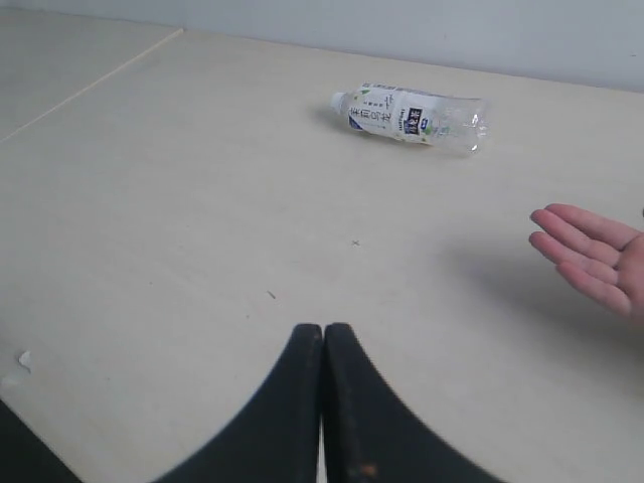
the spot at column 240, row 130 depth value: 72.8 centimeters
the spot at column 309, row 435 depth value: 7.3 centimeters
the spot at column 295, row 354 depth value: 9.8 centimeters
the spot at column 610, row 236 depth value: 36.4 centimeters
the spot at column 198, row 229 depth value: 59.2 centimeters
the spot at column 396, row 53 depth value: 78.5 centimeters
